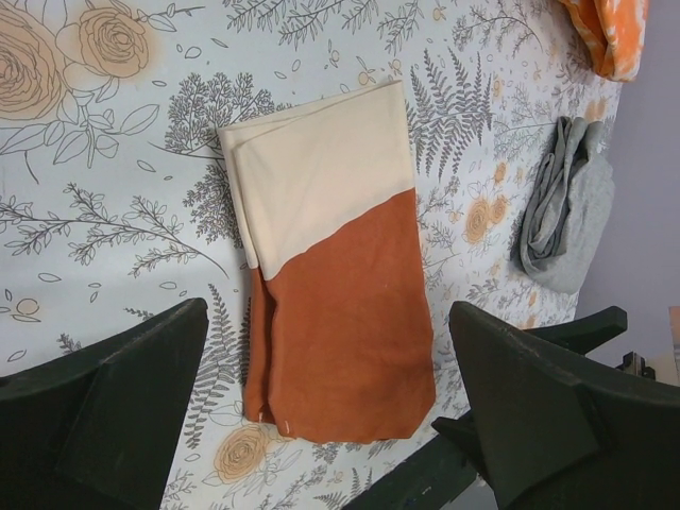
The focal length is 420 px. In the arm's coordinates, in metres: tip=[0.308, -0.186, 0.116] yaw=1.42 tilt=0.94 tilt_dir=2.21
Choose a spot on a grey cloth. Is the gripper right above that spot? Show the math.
Grey cloth: pixel (570, 204)
Going straight down, the gripper lands at: (199, 258)
Error right in the image ≈ 0.405 m
Error up in the image ≈ -0.003 m
Image right, in the arm's axes = (cos(yaw), sin(yaw)) = (cos(1.42), sin(1.42)) = (0.150, 0.989)
Image up, in the arm's axes = (-sin(yaw), cos(yaw)) = (-0.989, 0.150)
Move = error right · image right + error up · image up = 0.405 · (0.150, 0.989) + (-0.003) · (-0.989, 0.150) = (0.064, 0.400) m
Goal = tip + move = (0.308, -0.186) + (0.064, 0.400) = (0.372, 0.214) m
Length of the move = √(0.064² + 0.400²) = 0.405 m
Lined up (within 0.02 m)? 0.405 ≥ 0.02, so no
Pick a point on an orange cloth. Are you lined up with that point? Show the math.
Orange cloth: pixel (610, 26)
Going straight down, the gripper lands at: (199, 258)
Error right in the image ≈ 0.385 m
Error up in the image ≈ 0.166 m
Image right, in the arm's axes = (cos(yaw), sin(yaw)) = (cos(1.42), sin(1.42)) = (0.150, 0.989)
Image up, in the arm's axes = (-sin(yaw), cos(yaw)) = (-0.989, 0.150)
Move = error right · image right + error up · image up = 0.385 · (0.150, 0.989) + 0.166 · (-0.989, 0.150) = (-0.106, 0.406) m
Goal = tip + move = (0.308, -0.186) + (-0.106, 0.406) = (0.202, 0.220) m
Length of the move = √((-0.106)² + 0.406²) = 0.420 m
Lined up (within 0.02 m)? 0.420 ≥ 0.02, so no
